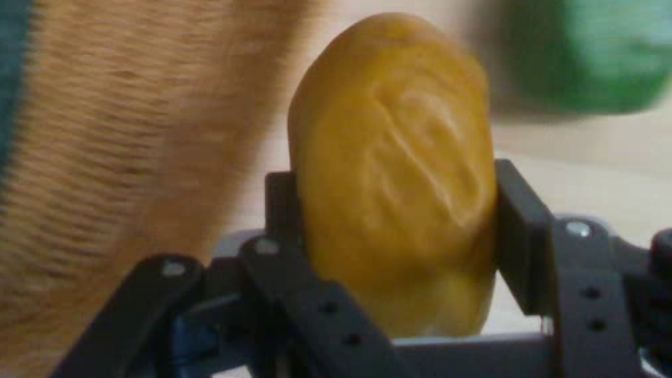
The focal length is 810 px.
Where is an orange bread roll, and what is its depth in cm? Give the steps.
Position in the image: (399, 157)
Endpoints: (297, 184), (494, 170)
Size in pixels = √((494 - 297)² + (184 - 170)²) = 197 px
Physical size ≈ 4.0 cm
Depth = focal length · physical size / size in pixels = 810 · 4.0 / 197 = 16.4 cm
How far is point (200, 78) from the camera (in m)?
0.368
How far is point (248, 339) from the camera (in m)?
0.136
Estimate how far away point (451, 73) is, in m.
0.173
